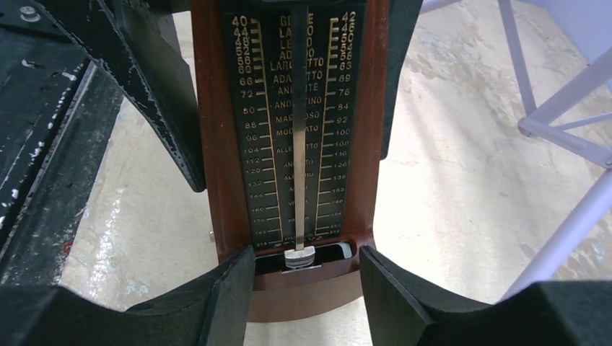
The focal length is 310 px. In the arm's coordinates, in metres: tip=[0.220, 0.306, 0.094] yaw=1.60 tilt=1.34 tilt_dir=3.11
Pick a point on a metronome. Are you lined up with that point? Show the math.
Metronome: at (289, 144)
Where the gripper would land if lowered vertically: (306, 253)
Error right in the picture: about -0.021 m
Error up in the picture: about 0.014 m
Picture right, in the arm's axes = (cos(yaw), sin(yaw)) = (cos(1.60), sin(1.60)) = (-0.029, 1.000)
Picture up, in the arm's axes = (-sin(yaw), cos(yaw)) = (-1.000, -0.029)
Move = error right * picture right + error up * picture up = -0.021 * (-0.029, 1.000) + 0.014 * (-1.000, -0.029) = (-0.013, -0.021) m
Goal = tip + move = (0.220, 0.306) + (-0.013, -0.021) = (0.207, 0.285) m
Length of the move = sqrt((-0.013)^2 + (-0.021)^2) = 0.025 m
Lined up (within 0.02 m)? 0.025 >= 0.02, so no
